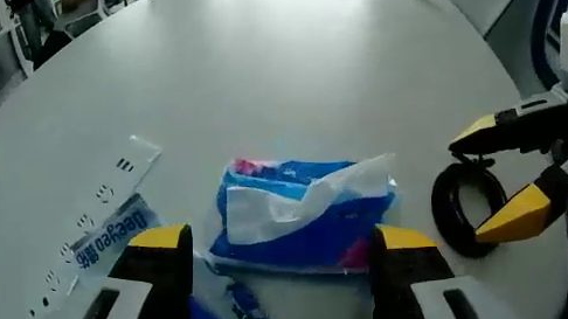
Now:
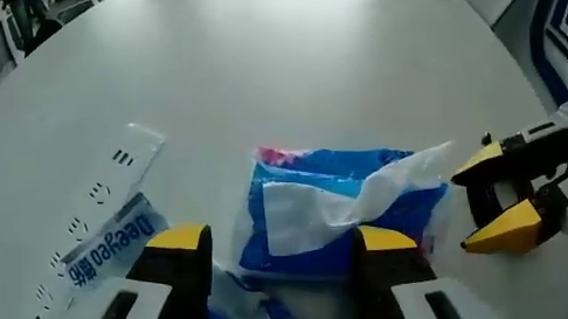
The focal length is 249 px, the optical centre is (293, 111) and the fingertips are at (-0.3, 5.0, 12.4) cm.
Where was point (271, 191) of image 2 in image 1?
[233, 193]
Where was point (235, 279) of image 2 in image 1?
[208, 265]
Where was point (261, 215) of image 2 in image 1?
[225, 213]
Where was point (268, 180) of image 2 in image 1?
[232, 185]
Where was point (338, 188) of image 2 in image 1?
[288, 192]
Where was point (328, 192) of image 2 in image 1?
[279, 195]
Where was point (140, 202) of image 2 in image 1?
[137, 201]
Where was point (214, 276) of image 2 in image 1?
[194, 271]
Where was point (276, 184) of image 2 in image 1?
[238, 188]
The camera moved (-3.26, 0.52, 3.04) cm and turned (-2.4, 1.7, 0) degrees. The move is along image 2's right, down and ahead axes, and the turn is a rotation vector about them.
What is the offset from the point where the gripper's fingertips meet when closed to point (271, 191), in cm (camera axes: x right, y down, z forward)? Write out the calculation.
Same point in image 1: (233, 193)
Lens distortion: too large to triangulate
Estimated depth: about 12.9 cm
Right of the camera: about -1.2 cm
Down from the camera: about 4.3 cm
Offset = (right, down, depth) - fingertips = (-1.2, 4.3, 12.9) - (-0.3, 5.0, 12.4) = (-0.9, -0.7, 0.5) cm
If I closed now, would that point be between the fingertips? yes
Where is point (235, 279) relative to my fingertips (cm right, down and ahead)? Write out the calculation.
Same point in image 1: (208, 265)
Lens distortion: too large to triangulate
Estimated depth: about 13.2 cm
Right of the camera: about -3.8 cm
Down from the camera: about 11.0 cm
Offset = (right, down, depth) - fingertips = (-3.8, 11.0, 13.2) - (-0.3, 5.0, 12.4) = (-3.5, 6.0, 0.8) cm
If I closed now, would that point be between the fingertips? no
